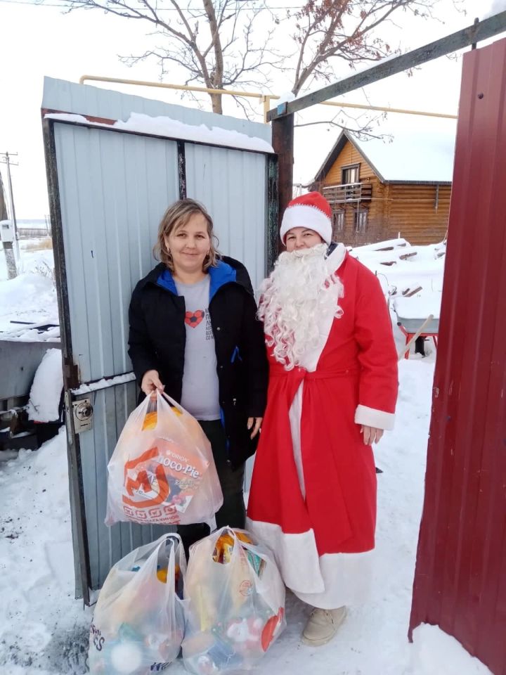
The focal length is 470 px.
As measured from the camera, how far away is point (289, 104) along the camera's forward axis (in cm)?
271

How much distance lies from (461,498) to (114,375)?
163cm

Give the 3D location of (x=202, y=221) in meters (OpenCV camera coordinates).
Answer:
(-0.23, -0.52, 2.08)

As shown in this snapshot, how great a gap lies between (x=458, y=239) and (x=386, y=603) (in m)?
1.83

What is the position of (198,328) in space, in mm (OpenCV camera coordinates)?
(-247, -43, 2113)

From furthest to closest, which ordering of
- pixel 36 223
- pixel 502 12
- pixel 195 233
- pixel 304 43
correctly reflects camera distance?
pixel 36 223 → pixel 304 43 → pixel 195 233 → pixel 502 12

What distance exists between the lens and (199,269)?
2.18 metres

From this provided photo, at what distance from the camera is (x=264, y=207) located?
9.69ft

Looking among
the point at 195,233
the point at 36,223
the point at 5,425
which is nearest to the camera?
the point at 195,233

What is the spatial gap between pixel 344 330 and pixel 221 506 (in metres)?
1.05

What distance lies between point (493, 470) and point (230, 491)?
1.27 metres

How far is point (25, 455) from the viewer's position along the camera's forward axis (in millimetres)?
3961

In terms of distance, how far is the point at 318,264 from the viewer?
204cm

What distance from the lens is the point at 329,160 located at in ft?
86.7

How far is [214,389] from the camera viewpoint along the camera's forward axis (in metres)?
2.18

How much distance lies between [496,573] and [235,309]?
1431 millimetres

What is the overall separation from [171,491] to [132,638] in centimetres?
59

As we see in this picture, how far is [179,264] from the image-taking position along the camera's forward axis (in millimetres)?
2125

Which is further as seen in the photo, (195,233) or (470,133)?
(195,233)

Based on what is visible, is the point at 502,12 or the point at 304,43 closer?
the point at 502,12

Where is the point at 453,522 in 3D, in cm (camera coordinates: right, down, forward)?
(78, 72, 182)

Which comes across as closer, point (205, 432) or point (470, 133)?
point (470, 133)

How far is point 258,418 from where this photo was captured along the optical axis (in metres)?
2.21
